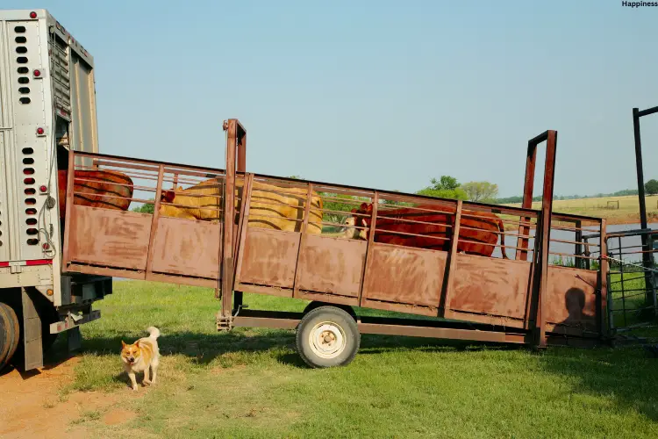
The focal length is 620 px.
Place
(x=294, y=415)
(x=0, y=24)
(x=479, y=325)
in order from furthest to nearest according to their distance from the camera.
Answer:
1. (x=479, y=325)
2. (x=0, y=24)
3. (x=294, y=415)

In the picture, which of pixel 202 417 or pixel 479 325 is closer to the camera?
pixel 202 417

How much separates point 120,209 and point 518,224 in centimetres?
639

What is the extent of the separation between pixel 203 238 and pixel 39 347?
9.29 ft

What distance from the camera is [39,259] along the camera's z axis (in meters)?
8.93

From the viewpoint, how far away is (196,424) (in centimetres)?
695

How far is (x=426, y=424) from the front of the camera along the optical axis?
21.9 ft

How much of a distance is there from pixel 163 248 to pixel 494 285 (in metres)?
5.04

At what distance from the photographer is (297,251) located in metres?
9.34

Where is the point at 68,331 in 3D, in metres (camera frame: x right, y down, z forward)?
(-4.46, 1.92, 10.67)

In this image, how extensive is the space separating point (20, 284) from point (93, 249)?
1077 millimetres

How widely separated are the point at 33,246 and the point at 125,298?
12324 mm

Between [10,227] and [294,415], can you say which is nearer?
[294,415]

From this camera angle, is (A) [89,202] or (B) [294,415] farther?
(A) [89,202]

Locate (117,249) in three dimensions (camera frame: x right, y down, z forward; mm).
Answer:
(-3130, 447, 9203)

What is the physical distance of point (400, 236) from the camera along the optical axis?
33.0 ft

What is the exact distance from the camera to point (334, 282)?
938 cm

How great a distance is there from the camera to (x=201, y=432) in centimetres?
662

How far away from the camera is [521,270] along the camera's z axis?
9.63 meters

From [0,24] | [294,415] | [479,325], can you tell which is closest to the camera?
[294,415]

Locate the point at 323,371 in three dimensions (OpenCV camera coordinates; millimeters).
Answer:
(-83, 2218, 9078)

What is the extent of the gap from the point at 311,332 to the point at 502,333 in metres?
3.01

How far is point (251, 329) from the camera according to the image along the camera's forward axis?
1350 cm
